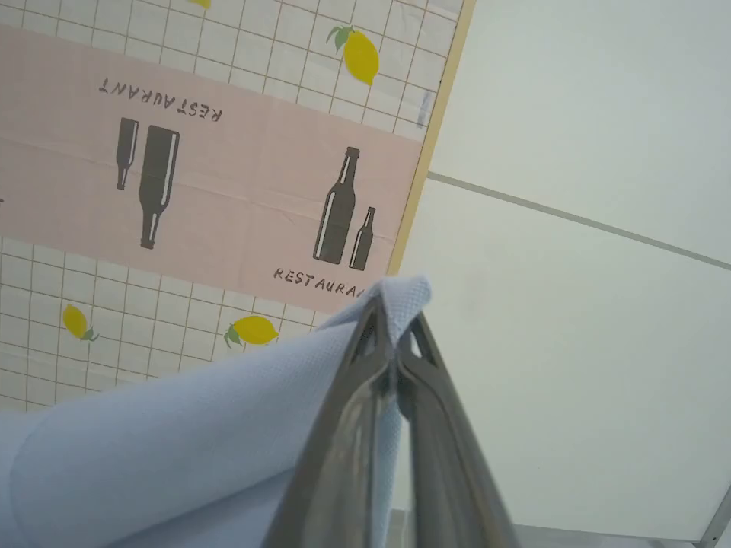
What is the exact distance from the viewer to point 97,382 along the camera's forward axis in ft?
2.12

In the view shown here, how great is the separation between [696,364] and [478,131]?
802 mm

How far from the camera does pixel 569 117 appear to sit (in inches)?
27.65

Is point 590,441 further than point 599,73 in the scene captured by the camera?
Yes

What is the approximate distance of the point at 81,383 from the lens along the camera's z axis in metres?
0.64

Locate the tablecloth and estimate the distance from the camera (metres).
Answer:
(44,151), 0.562 metres

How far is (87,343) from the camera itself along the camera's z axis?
630 mm

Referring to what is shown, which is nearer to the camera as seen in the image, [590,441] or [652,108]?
[652,108]

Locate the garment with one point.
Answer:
(159, 449)

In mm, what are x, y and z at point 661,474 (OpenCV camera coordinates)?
(792, 538, 953)

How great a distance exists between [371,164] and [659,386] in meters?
0.90

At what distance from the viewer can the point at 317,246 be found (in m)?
0.62

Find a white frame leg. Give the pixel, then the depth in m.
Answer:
(730, 495), 0.971 m

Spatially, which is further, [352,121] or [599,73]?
[599,73]

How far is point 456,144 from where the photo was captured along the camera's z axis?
70.2 cm

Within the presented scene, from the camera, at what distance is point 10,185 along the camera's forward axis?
1.866 ft

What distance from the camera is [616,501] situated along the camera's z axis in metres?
0.96

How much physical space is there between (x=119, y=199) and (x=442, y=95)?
524 millimetres

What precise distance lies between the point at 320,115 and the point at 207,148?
0.18 metres

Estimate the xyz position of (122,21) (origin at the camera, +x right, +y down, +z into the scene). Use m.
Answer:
(-0.345, -0.359, 0.529)
